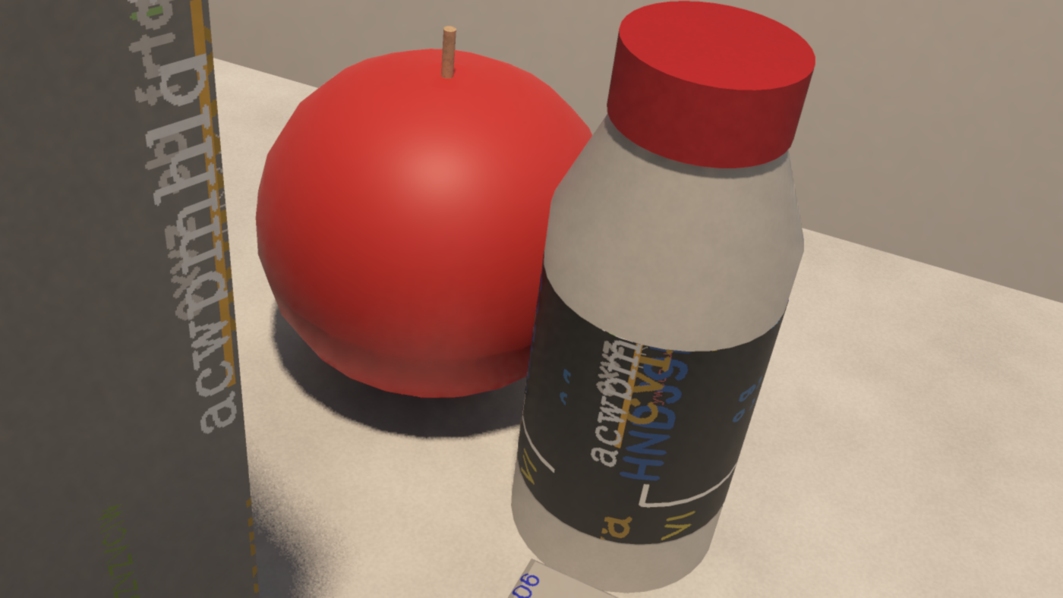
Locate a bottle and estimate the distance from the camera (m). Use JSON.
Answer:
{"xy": [661, 296], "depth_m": 0.170}

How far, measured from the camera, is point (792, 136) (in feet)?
0.551

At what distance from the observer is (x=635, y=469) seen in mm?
194

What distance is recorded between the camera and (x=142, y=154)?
0.098 metres

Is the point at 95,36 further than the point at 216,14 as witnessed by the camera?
No

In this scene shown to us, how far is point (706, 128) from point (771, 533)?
0.351 ft

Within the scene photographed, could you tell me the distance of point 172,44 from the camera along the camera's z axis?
0.094m

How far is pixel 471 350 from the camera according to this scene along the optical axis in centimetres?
21.7

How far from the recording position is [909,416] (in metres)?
0.265

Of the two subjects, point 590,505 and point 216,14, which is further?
point 216,14

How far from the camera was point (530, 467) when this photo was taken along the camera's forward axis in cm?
21.1

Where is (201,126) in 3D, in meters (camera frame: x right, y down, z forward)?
(-0.030, -0.016, 0.101)

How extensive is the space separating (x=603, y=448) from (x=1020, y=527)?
0.355 ft

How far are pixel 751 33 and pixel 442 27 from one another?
49.4 cm

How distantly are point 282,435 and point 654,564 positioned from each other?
0.281 feet

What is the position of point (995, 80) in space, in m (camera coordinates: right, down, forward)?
(0.231, -0.108, 0.545)

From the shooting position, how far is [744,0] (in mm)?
568

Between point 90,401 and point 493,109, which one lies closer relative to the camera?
point 90,401
